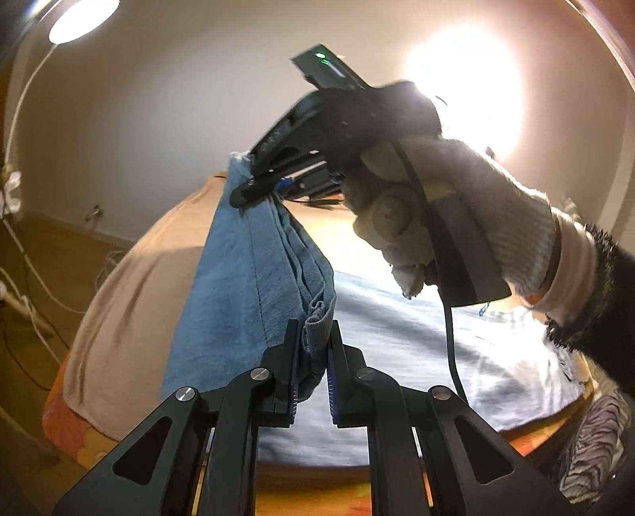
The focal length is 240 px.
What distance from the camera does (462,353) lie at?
27.5 centimetres

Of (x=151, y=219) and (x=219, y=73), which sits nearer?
(x=219, y=73)

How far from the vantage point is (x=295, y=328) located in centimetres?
10.8

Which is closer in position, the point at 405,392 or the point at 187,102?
the point at 405,392

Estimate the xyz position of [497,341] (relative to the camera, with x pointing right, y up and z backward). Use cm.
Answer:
(31.0, -13.3, -30.8)

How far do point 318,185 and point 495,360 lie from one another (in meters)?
0.360

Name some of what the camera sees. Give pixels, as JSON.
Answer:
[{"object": "black cable", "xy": [451, 318]}]

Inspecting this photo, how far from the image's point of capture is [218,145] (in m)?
0.575

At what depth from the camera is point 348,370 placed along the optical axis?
0.079 meters

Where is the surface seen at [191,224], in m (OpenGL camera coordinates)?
(-0.193, 0.059, -0.348)

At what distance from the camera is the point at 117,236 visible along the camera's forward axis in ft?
2.150

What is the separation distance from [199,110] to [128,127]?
0.766 ft

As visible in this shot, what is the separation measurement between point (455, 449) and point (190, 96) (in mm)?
738

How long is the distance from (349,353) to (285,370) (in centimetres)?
2.6

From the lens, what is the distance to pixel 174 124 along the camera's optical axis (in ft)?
1.656

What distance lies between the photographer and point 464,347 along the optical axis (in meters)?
0.284

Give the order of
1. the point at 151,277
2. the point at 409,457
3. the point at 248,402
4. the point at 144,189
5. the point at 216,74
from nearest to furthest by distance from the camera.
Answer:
the point at 409,457
the point at 248,402
the point at 151,277
the point at 216,74
the point at 144,189

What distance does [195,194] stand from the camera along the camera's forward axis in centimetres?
43.6
